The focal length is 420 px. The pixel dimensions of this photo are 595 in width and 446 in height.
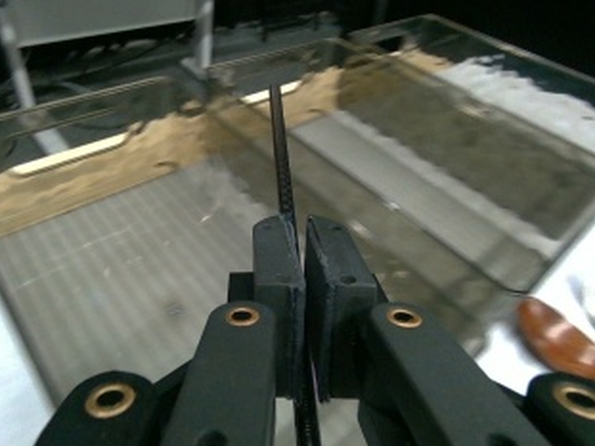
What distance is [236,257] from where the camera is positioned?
0.282 meters

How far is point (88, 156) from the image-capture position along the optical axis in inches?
11.04

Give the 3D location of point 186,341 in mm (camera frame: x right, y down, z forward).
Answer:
(-64, 68, 232)

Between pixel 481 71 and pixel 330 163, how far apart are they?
13.00 inches

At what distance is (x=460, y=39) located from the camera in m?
0.489

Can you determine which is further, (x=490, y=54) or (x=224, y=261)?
(x=490, y=54)

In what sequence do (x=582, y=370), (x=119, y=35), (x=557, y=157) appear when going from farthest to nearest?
(x=119, y=35)
(x=557, y=157)
(x=582, y=370)

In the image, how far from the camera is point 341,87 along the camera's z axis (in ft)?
1.377

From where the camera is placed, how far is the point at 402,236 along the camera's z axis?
0.235 metres

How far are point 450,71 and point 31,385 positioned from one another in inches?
20.40

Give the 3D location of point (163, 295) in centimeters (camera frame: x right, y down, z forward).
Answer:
(-8.3, 4.5, 24.9)

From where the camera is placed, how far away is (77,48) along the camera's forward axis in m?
1.690

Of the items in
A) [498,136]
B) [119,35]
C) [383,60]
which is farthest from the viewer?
[119,35]

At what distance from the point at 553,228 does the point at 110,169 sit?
34.1 centimetres

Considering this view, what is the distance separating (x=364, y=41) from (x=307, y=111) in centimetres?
9.5

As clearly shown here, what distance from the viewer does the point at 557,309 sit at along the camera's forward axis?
30.7 cm

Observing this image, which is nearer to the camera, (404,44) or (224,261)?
(224,261)

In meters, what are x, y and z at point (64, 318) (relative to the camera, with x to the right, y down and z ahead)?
(-0.135, 0.055, 0.227)

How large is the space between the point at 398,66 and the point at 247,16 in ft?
7.231

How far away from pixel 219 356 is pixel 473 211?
348 mm

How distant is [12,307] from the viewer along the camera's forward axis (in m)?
0.223

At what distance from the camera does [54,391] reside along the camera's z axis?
194 millimetres

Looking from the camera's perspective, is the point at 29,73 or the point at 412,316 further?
the point at 29,73
